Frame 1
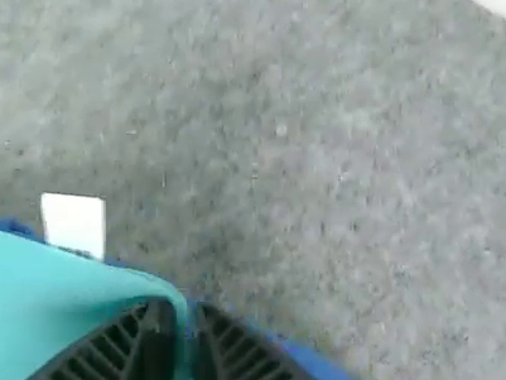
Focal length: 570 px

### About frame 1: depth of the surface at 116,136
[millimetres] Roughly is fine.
265 mm or so.

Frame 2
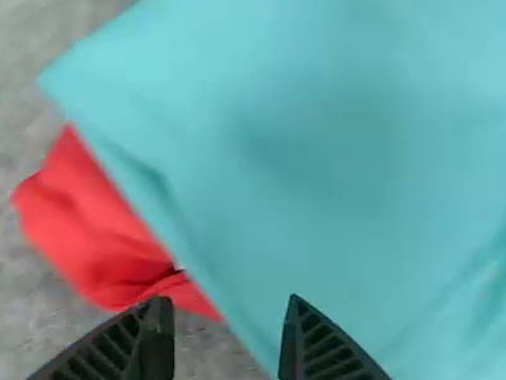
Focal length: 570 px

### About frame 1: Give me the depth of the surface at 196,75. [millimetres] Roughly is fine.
Its depth is about 290 mm.

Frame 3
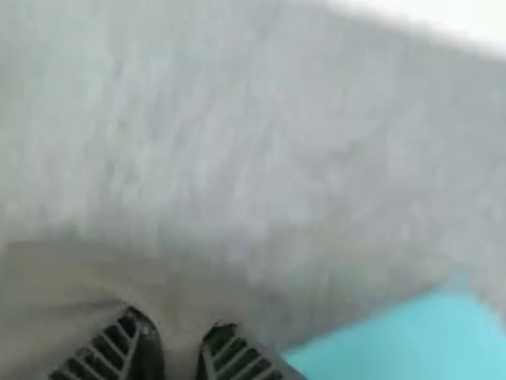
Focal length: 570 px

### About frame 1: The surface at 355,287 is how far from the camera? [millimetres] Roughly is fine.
Depth: 251 mm.

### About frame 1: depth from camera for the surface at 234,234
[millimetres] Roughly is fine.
Close to 252 mm.

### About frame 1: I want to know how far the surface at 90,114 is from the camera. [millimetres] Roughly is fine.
269 mm from the camera.

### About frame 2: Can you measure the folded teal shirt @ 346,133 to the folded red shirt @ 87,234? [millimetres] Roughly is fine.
It comes to 90 mm.

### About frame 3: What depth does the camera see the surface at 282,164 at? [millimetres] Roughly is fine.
Around 375 mm.

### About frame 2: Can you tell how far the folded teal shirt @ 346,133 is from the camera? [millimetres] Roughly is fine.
I'd say 180 mm.

